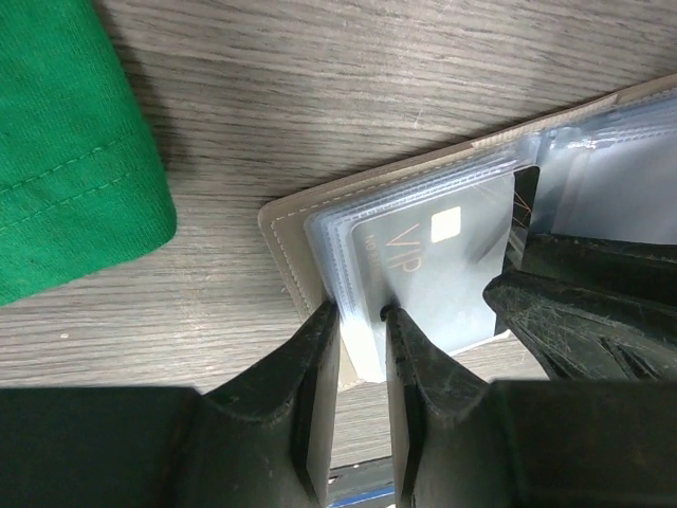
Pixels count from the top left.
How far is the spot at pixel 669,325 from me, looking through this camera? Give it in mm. 107
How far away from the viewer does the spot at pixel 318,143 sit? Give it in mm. 107
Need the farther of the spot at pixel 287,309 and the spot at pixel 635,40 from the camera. spot at pixel 287,309
